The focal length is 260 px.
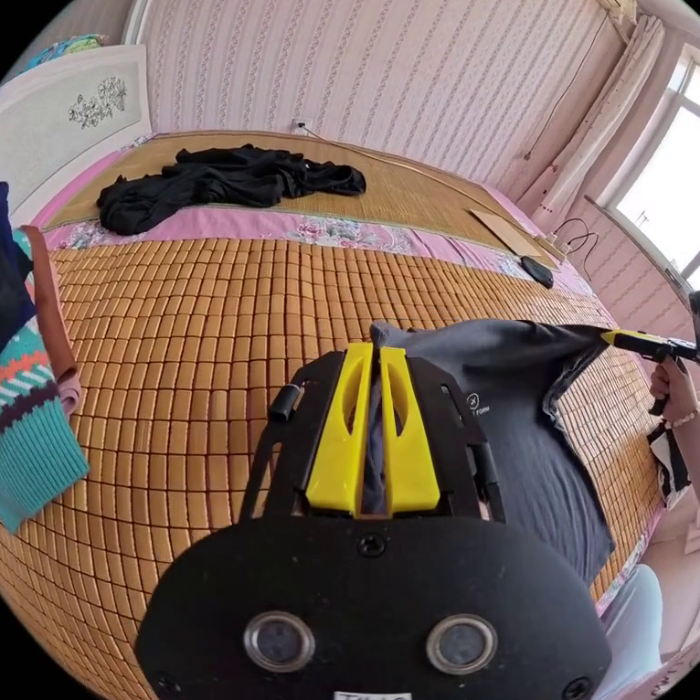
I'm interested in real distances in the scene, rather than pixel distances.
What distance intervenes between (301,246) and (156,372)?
14.63 inches

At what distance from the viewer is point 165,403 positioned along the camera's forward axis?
28.8 cm

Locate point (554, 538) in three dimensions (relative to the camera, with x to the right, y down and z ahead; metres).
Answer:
(0.334, 0.330, 0.276)

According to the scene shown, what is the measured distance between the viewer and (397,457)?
0.07 meters

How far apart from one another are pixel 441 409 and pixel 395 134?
5.598ft

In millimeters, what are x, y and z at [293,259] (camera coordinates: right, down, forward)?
(-114, -176, 489)

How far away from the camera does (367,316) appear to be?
457 millimetres

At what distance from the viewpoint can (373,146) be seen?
123.8cm

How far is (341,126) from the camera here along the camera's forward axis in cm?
111.5

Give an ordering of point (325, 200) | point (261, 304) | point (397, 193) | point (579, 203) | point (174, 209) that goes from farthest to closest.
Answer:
point (579, 203) → point (397, 193) → point (325, 200) → point (174, 209) → point (261, 304)

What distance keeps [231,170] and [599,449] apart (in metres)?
1.22

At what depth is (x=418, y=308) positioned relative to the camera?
50.5 cm

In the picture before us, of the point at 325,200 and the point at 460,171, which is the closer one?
the point at 325,200

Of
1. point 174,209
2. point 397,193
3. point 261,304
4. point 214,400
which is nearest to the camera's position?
point 214,400

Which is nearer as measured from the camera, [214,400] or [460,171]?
[214,400]

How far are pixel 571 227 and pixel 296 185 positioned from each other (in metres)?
2.03

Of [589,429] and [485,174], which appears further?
[485,174]

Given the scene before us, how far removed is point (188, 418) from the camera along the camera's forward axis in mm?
288

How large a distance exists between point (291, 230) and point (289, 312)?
26.3cm

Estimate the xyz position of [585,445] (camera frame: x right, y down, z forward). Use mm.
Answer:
(521, 224, 400)

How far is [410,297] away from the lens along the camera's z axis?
0.52 meters

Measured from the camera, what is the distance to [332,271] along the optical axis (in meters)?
0.51

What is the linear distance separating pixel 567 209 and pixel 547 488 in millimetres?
2128
